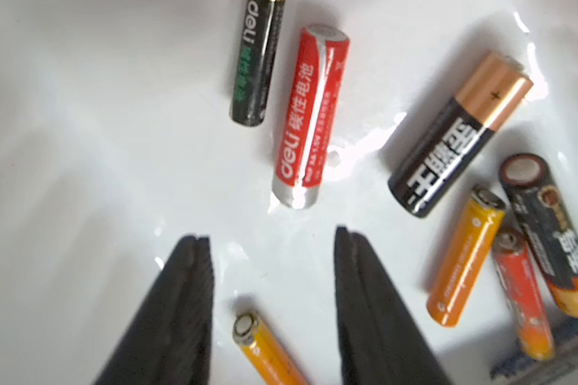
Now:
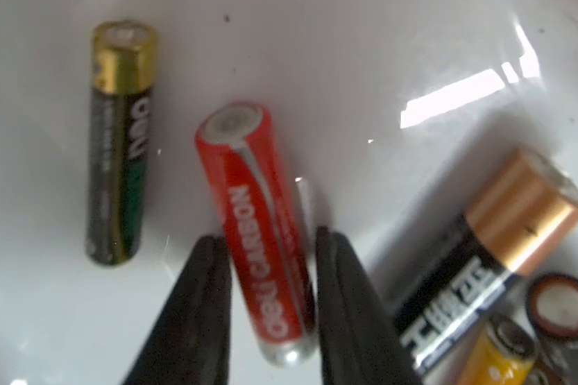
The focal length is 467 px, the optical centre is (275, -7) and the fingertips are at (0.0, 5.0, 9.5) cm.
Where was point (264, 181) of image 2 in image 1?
[324, 66]
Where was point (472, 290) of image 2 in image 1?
[457, 140]
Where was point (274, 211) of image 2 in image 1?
[324, 85]
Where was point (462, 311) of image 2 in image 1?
[451, 157]
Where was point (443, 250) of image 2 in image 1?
[440, 120]
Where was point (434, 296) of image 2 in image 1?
[432, 149]
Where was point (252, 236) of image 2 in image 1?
[303, 98]
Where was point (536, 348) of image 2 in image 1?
[505, 204]
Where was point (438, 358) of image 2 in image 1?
[436, 194]
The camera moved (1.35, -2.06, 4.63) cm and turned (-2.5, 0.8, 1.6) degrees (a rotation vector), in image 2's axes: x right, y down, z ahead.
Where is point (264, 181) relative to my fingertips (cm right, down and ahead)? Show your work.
Same point in image 1: (324, 66)
Lens distortion: small
Corrected for the turn = (324, 66) rotated by (2.5, -0.8, -1.6) degrees = (319, 44)
Disparity in y = 44 - 181 = -137 px
Pixels from centre = 44 - (-7) = 51 px
Depth = (focal length * move down - pixels from centre * move ahead) / disparity = (467 * (-2.06) - 51 * 4.63) / (-137) = (-962.02 - 236.13) / (-137) = -1198.15 / (-137) = 8.7 cm
Right of the camera ~ -0.2 cm
Down from the camera ~ 3.3 cm
Offset = (right, down, depth) - fingertips = (-0.2, 3.3, 8.7) - (0.0, 5.0, 9.5) = (-0.2, -1.7, -0.8) cm
Between the fingers? no
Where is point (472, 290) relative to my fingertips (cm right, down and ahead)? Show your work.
Same point in image 1: (457, 140)
Lens distortion: small
Corrected for the turn = (457, 140) rotated by (2.5, -0.8, -1.6) degrees = (451, 112)
Disparity in y = 112 - 290 = -178 px
Pixels from centre = 112 - (-7) = 119 px
Depth = (focal length * move down - pixels from centre * move ahead) / disparity = (467 * (-2.06) - 119 * 4.63) / (-178) = (-962.02 - 550.97) / (-178) = -1512.99 / (-178) = 8.5 cm
Right of the camera ~ 3.6 cm
Down from the camera ~ 5.0 cm
Offset = (right, down, depth) - fingertips = (3.6, 5.0, 8.5) - (0.0, 5.0, 9.5) = (3.6, 0.0, -1.0) cm
Between the fingers? maybe
